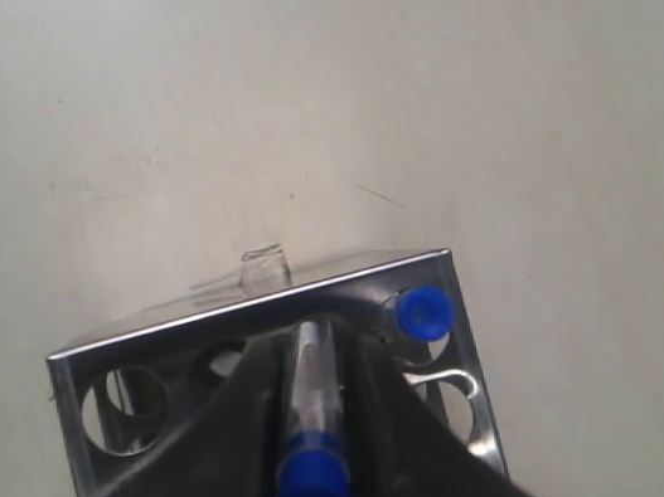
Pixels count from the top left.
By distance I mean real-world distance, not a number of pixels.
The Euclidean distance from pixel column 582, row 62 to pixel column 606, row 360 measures 0.135 metres.
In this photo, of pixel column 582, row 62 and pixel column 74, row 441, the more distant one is pixel column 582, row 62.
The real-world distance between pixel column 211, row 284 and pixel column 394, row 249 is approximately 0.078 metres.
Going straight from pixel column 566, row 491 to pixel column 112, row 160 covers 0.233 metres.
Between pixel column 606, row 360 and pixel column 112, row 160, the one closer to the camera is pixel column 112, row 160.
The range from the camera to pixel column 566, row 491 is 0.274 metres.
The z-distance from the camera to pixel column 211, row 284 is 0.247 metres.
